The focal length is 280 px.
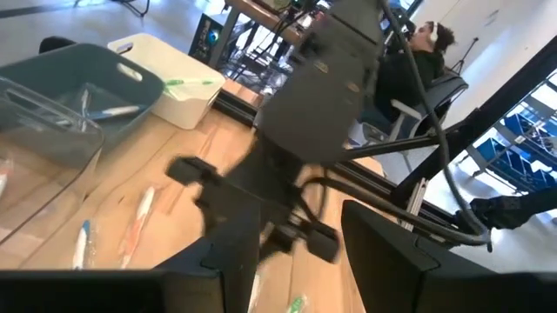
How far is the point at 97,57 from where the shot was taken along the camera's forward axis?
0.466 meters

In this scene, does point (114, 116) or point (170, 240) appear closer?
point (170, 240)

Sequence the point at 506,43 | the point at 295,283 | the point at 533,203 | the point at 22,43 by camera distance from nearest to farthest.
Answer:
the point at 295,283, the point at 533,203, the point at 22,43, the point at 506,43

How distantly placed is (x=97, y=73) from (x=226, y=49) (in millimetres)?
1747

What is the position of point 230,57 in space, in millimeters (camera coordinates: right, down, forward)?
(-465, -940, 2603)

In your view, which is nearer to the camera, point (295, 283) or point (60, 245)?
point (60, 245)

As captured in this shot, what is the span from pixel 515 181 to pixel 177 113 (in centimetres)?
521.4

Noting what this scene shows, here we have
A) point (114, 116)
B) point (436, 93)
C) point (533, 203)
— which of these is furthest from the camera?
point (436, 93)

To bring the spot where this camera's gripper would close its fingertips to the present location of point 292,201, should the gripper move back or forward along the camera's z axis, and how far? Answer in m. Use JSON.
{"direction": "forward", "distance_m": 0.114}

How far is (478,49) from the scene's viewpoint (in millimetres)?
3792

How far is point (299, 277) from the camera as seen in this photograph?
42.9cm

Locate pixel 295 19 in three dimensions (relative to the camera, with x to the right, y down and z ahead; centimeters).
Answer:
(9.8, -91.4, 183.4)

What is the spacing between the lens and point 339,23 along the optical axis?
257mm

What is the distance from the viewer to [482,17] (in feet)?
12.004

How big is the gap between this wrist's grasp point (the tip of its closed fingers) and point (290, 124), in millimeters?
87

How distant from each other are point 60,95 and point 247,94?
1.428 feet

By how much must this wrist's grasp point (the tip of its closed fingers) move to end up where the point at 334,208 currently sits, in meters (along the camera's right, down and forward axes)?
(0.106, 0.086, 0.493)

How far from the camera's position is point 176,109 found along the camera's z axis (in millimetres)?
518

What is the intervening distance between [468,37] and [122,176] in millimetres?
4705

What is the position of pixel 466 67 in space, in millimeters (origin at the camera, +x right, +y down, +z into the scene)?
(2611, -1288, 3906)

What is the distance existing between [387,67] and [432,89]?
50.6 cm

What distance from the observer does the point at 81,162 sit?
361 mm

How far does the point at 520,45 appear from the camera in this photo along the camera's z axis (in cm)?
351.3

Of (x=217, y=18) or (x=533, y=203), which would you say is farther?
(x=217, y=18)

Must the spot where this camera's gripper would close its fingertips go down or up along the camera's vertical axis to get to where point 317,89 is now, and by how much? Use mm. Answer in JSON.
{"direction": "up", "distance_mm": 65}

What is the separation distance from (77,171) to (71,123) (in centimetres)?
9.1

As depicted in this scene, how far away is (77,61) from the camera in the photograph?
0.443 metres
